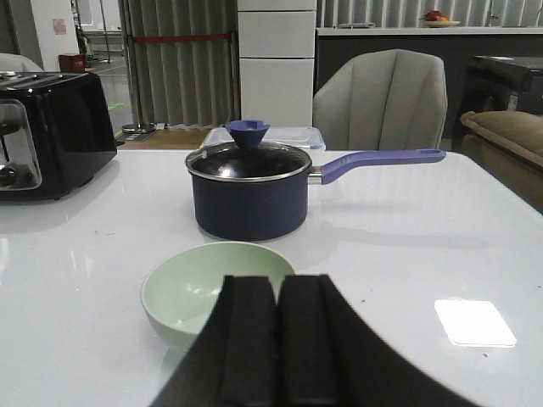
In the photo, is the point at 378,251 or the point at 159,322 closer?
the point at 159,322

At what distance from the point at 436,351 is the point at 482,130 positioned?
1.487 metres

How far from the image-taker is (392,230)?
57.6 cm

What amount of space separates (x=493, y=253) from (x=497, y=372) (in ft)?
0.692

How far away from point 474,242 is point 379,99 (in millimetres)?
1133

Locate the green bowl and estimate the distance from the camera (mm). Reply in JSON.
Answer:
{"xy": [195, 288], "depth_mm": 436}

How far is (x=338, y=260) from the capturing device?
50.2 centimetres

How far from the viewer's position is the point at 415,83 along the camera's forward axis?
148.1 cm

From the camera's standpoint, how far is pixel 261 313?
95 millimetres

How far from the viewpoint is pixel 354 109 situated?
1608 millimetres

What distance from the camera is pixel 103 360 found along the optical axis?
358 millimetres

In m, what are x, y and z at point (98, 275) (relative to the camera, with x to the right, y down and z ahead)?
(-0.192, 0.093, 0.476)

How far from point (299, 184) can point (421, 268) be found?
17.9cm

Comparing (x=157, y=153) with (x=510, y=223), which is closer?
(x=510, y=223)

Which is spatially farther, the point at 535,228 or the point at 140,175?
the point at 140,175

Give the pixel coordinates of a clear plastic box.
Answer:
[299,136]

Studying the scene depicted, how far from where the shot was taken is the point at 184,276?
42.5 cm

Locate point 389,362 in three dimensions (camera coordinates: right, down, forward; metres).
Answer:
(0.022, 0.031, 0.078)

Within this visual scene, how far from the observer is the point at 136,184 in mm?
735
